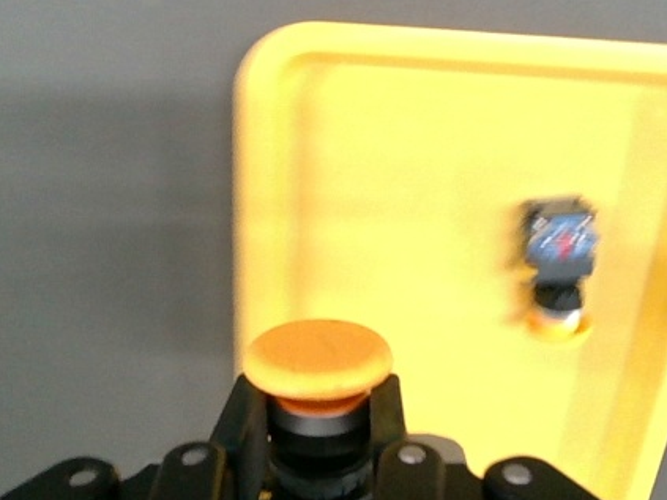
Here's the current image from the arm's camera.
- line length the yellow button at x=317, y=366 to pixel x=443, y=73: 213 mm
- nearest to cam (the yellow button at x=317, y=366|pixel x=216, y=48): the yellow button at x=317, y=366
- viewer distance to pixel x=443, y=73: 316 mm
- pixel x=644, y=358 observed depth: 376 mm
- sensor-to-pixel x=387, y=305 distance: 377 mm
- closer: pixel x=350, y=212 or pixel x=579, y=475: pixel x=350, y=212
